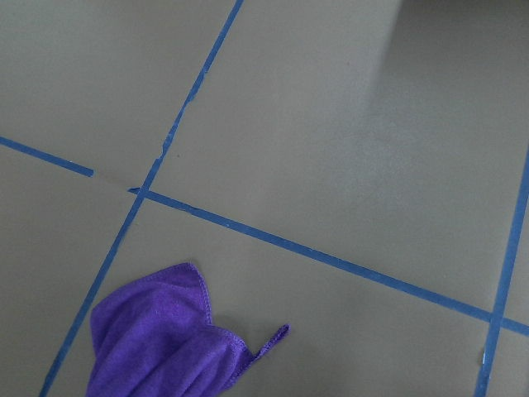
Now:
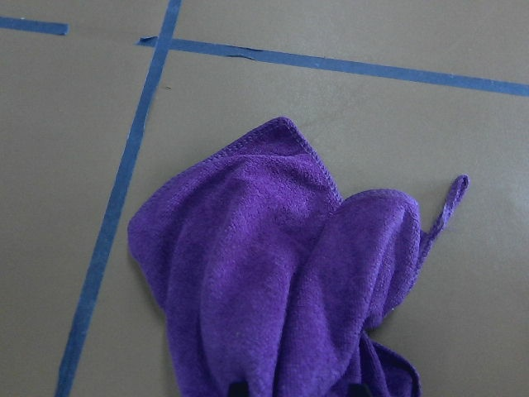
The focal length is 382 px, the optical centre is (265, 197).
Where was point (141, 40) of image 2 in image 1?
[131, 188]
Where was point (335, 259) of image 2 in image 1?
[177, 364]
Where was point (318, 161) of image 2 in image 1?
[205, 294]
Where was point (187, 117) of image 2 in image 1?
[142, 246]
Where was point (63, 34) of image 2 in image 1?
[90, 176]
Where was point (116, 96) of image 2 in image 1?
[108, 224]
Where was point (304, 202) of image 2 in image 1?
[188, 318]
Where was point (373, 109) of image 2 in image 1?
[252, 263]
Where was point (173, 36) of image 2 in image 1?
[149, 189]
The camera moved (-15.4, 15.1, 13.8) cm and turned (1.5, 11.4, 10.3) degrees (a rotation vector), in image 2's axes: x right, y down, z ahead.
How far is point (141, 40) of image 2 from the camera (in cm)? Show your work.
Same point in image 1: (131, 188)
Lens distortion: small
Corrected for the turn = (131, 188) rotated by (-1.5, -11.4, -10.3) degrees = (40, 231)
Disparity in y = 231 - 40 = 191 px
Pixels from centre = 231 - 197 = 34 px
Depth = (focal length × move down - pixels from centre × move ahead) / disparity = (382 × 15.1 - 34 × 13.8) / 191 = (5768.2 - 469.2) / 191 = 5299 / 191 = 27.7 cm
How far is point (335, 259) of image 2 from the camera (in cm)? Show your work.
Same point in image 1: (177, 364)
Lens distortion: small
Corrected for the turn = (177, 364) rotated by (-1.5, -11.4, -10.3) degrees = (126, 408)
Disparity in x = 126 - 335 = -209 px
Pixels from centre = 126 - 265 = -139 px
Depth = (focal length × move right - pixels from centre × move ahead) / disparity = (382 × (-15.4) - (-139) × 13.8) / (-209) = (-5882.8 - (-1918.2)) / (-209) = -3964.6 / (-209) = 19.0 cm
